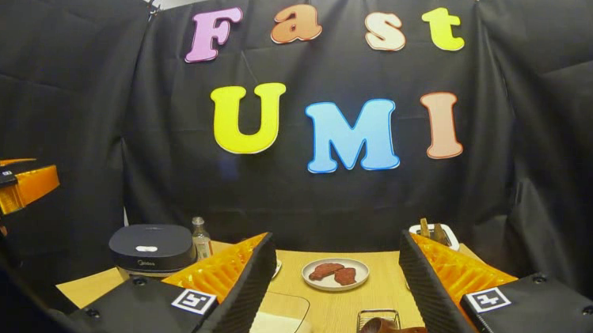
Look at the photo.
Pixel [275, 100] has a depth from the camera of 99.8 centimeters.
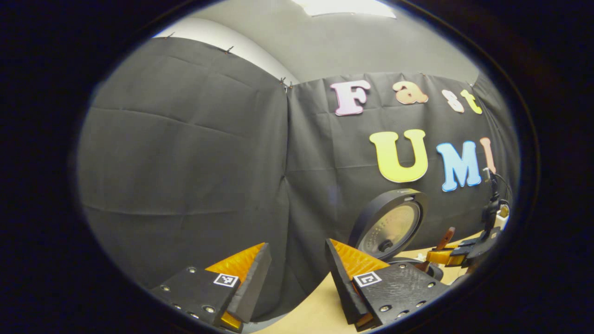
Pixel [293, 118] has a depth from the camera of 101.5 centimeters.
